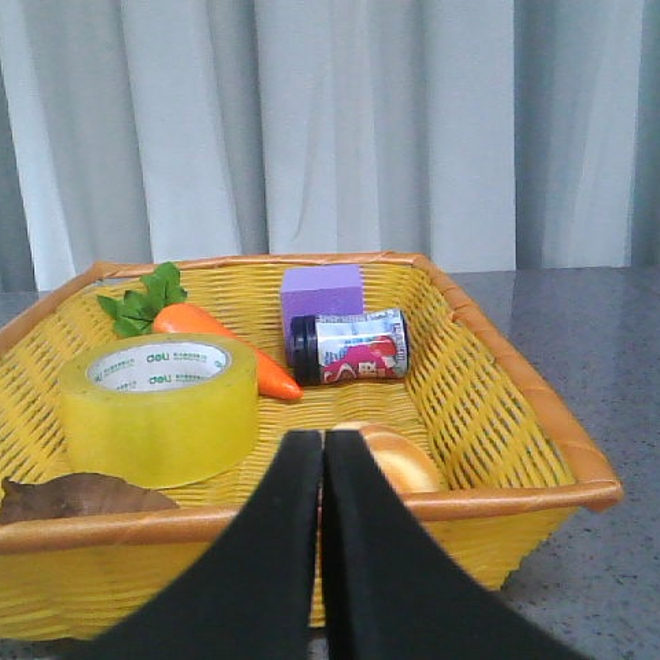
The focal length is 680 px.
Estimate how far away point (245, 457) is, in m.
0.381
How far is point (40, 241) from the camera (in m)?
0.737
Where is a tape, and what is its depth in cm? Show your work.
Location: (158, 413)
Endpoints: (61, 417), (256, 405)
Span in pixels = sqrt((256 - 61)^2 + (417 - 405)^2) = 195 px
Physical span: about 10.3 cm
Distance from the camera = focal length * physical span / span in pixels = 680 * 10.3 / 195 = 35.9 cm
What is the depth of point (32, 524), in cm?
20.5
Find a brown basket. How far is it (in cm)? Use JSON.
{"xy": [520, 464], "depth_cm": 28.3}
